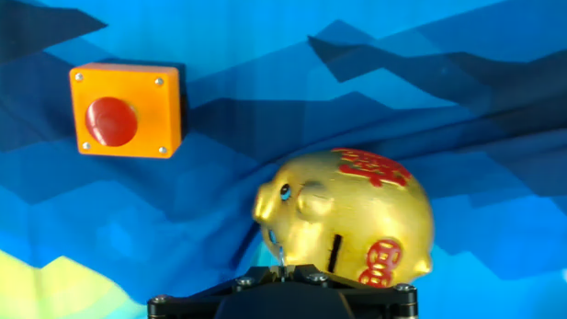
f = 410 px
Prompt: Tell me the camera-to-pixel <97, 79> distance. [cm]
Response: 34.1 centimeters

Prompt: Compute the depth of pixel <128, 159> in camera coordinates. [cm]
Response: 43.5 centimeters

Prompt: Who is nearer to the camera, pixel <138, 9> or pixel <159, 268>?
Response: Pixel <138, 9>

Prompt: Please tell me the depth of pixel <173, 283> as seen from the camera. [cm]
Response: 48.8 centimeters

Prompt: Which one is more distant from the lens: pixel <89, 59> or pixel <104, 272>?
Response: Pixel <104, 272>

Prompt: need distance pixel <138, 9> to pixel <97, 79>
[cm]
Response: 8.4 centimeters

